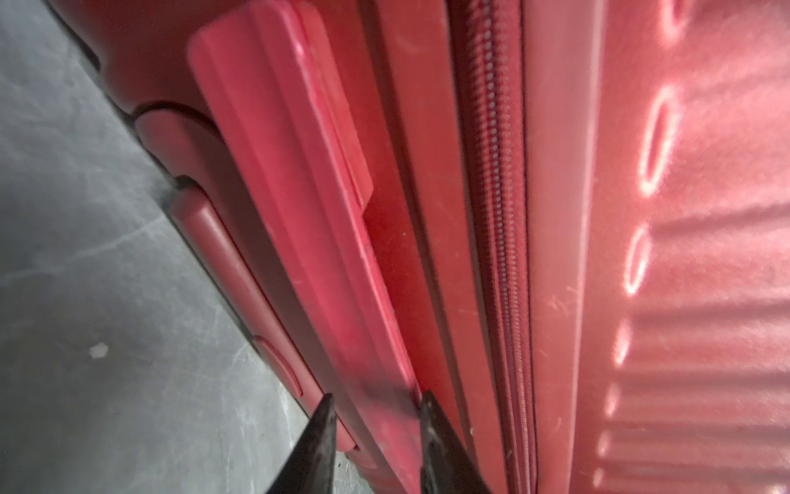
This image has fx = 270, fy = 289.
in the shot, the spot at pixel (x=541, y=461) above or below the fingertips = below
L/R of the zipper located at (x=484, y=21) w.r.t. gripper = right
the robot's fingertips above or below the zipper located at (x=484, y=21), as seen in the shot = below
